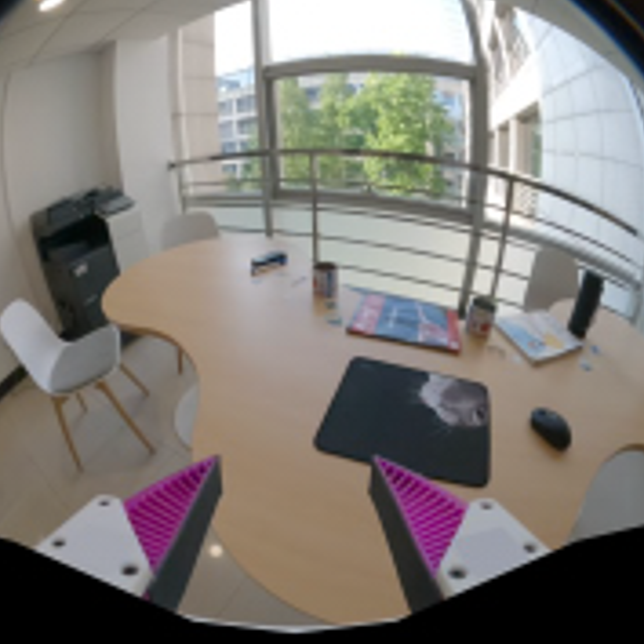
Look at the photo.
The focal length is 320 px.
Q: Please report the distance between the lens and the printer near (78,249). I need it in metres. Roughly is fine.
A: Roughly 1.56 metres
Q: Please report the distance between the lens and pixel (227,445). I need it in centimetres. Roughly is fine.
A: Roughly 48 centimetres
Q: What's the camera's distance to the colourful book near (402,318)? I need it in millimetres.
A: Roughly 811 millimetres
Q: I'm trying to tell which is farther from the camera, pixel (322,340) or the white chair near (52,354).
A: The white chair near (52,354)
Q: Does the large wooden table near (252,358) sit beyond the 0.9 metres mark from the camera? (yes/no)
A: No
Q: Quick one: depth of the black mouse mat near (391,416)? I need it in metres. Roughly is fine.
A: Roughly 0.53 metres
